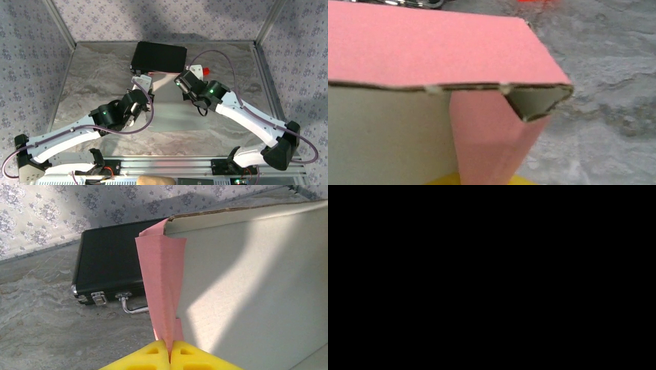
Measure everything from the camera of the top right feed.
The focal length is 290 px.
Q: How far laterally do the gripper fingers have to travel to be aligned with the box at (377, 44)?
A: Should be 18 millimetres left.
